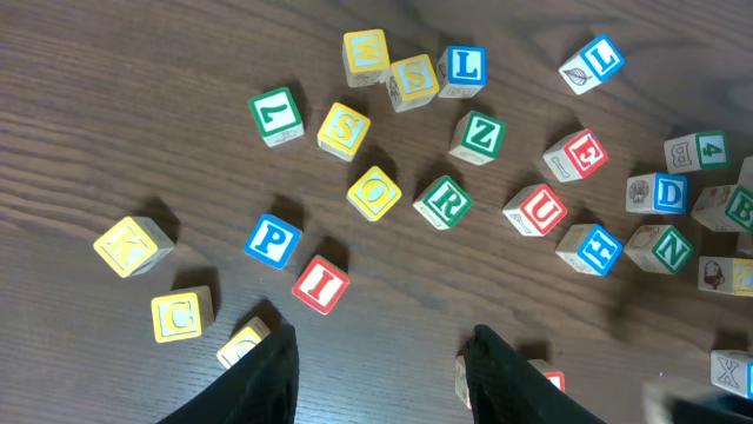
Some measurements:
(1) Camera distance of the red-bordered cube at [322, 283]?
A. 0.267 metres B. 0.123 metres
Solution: A
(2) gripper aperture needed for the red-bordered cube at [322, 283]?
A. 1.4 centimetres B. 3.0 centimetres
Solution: B
